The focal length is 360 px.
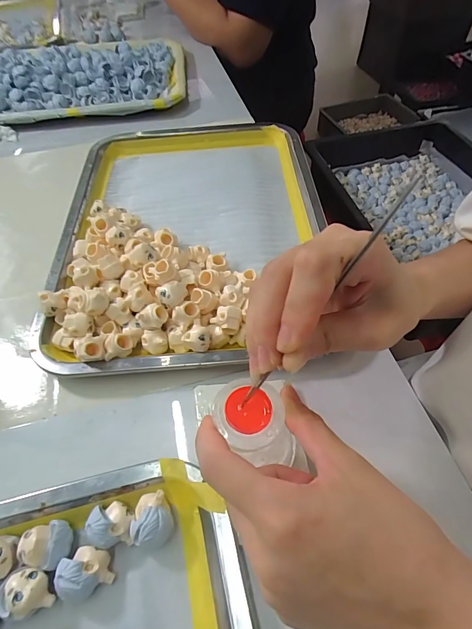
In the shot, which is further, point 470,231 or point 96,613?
point 470,231

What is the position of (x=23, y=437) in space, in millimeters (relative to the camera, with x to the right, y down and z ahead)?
(-157, 91, 262)

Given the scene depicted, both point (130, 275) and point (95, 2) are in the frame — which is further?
point (95, 2)

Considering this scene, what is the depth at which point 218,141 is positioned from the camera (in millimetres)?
473

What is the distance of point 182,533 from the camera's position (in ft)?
0.722

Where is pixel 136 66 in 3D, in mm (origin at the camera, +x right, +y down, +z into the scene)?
(-163, -406, 581)

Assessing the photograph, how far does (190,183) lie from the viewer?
0.420m

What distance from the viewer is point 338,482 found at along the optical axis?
158 mm

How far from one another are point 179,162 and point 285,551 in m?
0.438

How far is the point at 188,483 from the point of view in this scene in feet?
0.726

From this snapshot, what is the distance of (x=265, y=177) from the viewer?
42.4 cm

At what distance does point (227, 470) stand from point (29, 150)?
598mm

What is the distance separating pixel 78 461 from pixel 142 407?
0.055 m

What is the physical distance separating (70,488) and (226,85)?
729 mm

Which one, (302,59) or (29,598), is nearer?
(29,598)

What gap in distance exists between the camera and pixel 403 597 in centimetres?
13.3

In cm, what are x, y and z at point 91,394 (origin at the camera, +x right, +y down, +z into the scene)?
(-11.4, 6.3, 28.1)

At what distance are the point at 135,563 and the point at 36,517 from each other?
6.7cm

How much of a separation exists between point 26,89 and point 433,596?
0.759m

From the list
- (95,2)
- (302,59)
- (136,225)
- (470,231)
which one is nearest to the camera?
(470,231)

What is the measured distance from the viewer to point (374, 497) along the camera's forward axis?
0.498 ft

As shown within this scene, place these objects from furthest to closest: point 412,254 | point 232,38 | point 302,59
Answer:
point 302,59, point 232,38, point 412,254

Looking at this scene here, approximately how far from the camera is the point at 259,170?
1.429 ft
